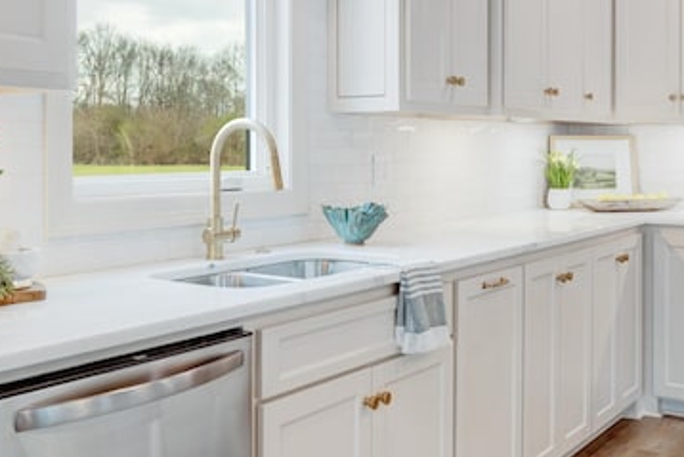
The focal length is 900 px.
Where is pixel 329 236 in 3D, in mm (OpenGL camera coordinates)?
(-43, -26, -3257)

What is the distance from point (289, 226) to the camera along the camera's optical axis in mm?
3124

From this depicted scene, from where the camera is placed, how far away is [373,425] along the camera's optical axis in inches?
93.5

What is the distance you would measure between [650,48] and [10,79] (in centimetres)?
351

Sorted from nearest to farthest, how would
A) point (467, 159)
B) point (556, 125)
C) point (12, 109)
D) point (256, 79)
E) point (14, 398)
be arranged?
point (14, 398) < point (12, 109) < point (256, 79) < point (467, 159) < point (556, 125)

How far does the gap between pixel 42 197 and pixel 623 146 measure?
3386 mm

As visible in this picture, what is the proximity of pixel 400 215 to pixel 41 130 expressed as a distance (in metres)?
1.67

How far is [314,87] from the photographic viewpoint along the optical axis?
3169mm

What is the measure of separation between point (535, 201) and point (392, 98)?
1.87 meters

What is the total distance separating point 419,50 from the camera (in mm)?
3095

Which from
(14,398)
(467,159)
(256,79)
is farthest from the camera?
(467,159)

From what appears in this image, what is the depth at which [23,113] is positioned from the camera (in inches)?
88.9

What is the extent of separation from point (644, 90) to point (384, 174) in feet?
5.77

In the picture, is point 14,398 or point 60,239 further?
point 60,239

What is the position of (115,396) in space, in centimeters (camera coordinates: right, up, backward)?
(-41, -30, -166)

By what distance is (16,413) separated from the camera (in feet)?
5.00

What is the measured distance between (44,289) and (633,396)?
2969mm

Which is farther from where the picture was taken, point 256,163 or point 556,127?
point 556,127

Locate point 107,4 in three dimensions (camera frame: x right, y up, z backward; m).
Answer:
(-0.67, 0.65, -2.58)

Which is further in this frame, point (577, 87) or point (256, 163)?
point (577, 87)

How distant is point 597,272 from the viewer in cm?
367

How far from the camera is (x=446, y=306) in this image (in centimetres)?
264

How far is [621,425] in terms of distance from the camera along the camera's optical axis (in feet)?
13.6
